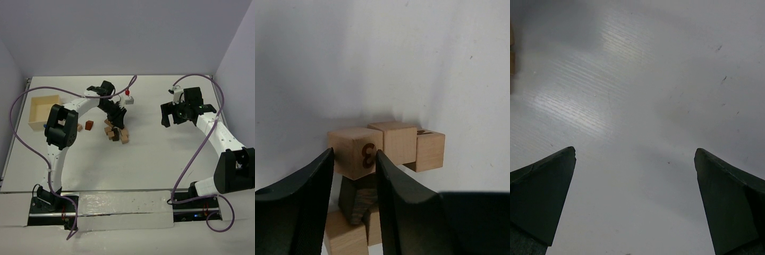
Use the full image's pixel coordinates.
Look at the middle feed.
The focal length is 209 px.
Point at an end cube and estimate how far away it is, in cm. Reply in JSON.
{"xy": [430, 150], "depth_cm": 16.9}
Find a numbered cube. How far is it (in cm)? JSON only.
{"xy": [352, 151], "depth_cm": 13.6}
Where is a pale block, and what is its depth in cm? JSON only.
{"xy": [344, 239], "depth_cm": 15.3}
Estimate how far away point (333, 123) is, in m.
0.164
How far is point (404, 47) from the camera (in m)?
0.177
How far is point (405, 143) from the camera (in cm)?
15.8
